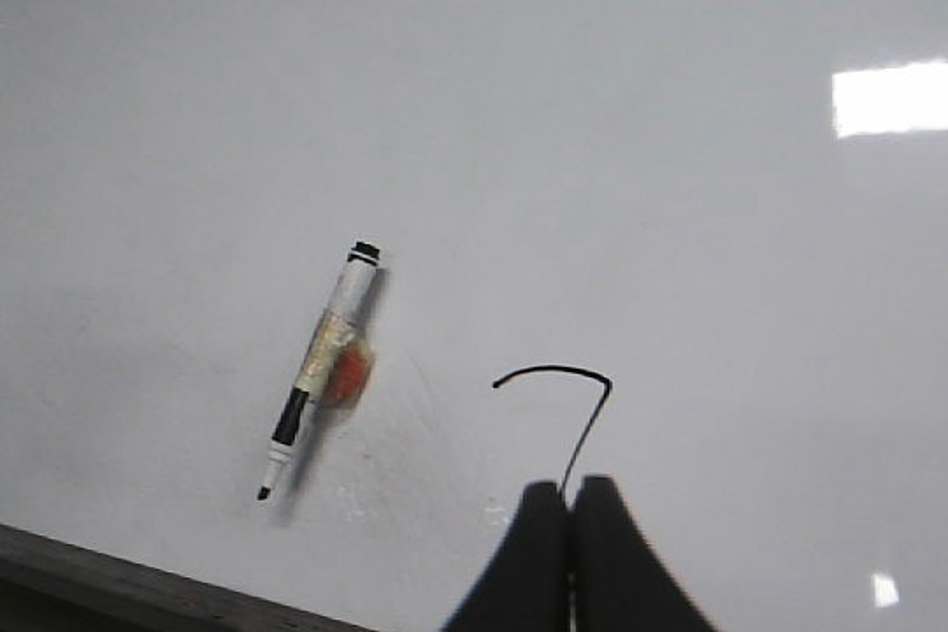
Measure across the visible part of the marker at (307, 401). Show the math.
Real size ≈ 13.5 cm
Edge pixels: (264, 500), (374, 249)
Size in pixels = sqrt((374 - 264)^2 + (500 - 249)^2) = 274 px
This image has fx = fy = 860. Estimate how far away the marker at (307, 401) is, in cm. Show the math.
Depth = focal length * real size / size in pixels = 860 * 13.5 / 274 = 42.4 cm
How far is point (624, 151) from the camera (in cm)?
40.8
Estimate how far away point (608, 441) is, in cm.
37.5
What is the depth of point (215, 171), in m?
0.530
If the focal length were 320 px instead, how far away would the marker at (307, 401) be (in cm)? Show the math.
Depth = focal length * real size / size in pixels = 320 * 13.5 / 274 = 15.8 cm
